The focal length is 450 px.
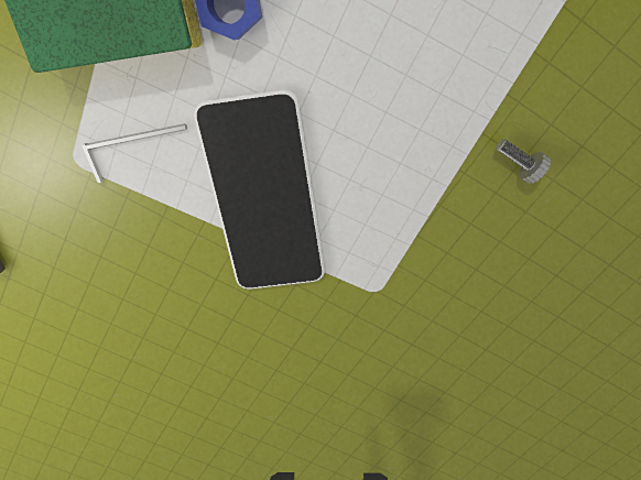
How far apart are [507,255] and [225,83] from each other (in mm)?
270

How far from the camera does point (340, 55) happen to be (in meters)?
0.321

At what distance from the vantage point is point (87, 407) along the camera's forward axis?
18.60 inches

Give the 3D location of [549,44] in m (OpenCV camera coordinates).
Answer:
(0.161, -0.138, 0.316)

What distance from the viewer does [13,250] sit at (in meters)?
0.394

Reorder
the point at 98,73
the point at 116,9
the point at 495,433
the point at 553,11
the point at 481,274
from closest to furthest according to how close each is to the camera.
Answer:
the point at 116,9
the point at 553,11
the point at 98,73
the point at 481,274
the point at 495,433

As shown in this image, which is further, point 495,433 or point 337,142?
point 495,433

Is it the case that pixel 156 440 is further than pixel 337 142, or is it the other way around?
pixel 156 440

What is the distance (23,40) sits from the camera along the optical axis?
0.289 m

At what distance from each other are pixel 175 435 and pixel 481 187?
401mm

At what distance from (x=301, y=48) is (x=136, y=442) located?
437mm

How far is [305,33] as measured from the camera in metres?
0.315

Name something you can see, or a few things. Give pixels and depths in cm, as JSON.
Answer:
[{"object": "bolt", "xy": [527, 162], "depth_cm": 33.5}, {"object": "sponge", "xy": [99, 17], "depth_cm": 28.3}, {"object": "nut", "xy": [208, 9], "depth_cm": 29.3}, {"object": "phone", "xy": [262, 187], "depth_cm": 35.5}, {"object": "hex key", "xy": [123, 140], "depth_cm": 34.5}]

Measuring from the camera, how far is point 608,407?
461 millimetres

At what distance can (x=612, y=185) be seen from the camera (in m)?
0.359

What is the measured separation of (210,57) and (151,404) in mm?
348

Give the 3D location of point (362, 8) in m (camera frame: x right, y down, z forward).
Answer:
(0.029, -0.158, 0.307)

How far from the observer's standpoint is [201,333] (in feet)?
1.406
